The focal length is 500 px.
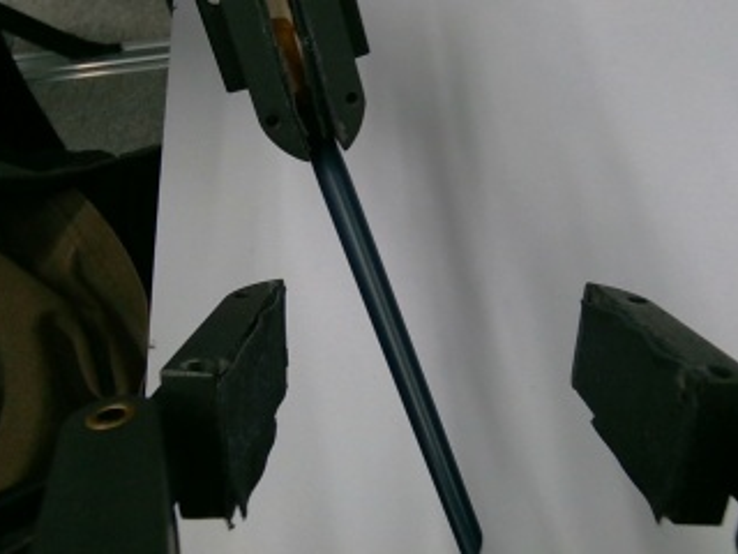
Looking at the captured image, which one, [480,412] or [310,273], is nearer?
[480,412]

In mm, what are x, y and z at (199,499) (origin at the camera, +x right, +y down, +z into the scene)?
(-24, 31, 71)

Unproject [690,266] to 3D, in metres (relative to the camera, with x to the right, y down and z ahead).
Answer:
(0.135, -0.004, 0.205)

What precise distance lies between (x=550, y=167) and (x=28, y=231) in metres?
0.321

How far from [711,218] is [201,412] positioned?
23.0 centimetres

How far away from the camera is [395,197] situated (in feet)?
0.760

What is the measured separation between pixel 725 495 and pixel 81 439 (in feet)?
0.284

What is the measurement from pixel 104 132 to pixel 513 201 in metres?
1.010

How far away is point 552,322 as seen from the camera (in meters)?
0.201

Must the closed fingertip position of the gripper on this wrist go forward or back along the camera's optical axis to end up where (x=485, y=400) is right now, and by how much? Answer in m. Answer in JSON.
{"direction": "forward", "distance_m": 0.079}

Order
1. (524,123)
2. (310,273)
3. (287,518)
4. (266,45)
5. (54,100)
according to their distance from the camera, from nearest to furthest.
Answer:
(266,45) → (287,518) → (310,273) → (524,123) → (54,100)

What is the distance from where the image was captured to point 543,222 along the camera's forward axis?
22.0 centimetres

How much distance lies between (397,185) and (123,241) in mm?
211

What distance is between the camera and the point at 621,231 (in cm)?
21.4

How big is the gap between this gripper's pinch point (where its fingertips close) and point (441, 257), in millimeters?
108

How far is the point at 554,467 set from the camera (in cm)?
18.0

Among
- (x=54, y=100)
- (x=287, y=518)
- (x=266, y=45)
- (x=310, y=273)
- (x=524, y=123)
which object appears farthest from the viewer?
(x=54, y=100)

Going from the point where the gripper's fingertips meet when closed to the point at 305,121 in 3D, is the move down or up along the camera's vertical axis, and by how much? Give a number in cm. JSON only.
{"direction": "up", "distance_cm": 4.3}

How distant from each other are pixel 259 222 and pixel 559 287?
0.444 ft

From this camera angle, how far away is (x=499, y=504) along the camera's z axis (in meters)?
0.177

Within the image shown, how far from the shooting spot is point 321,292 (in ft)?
0.709

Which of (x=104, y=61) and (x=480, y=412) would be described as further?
(x=104, y=61)

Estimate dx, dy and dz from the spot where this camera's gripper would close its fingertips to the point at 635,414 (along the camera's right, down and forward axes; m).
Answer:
(0.031, 0.016, -0.033)

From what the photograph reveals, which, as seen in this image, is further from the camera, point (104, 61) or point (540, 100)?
point (104, 61)

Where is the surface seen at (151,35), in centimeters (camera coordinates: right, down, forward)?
(-46.0, -51.0, 106.6)

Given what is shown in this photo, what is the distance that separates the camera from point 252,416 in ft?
0.257

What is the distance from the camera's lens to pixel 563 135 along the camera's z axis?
9.35 inches
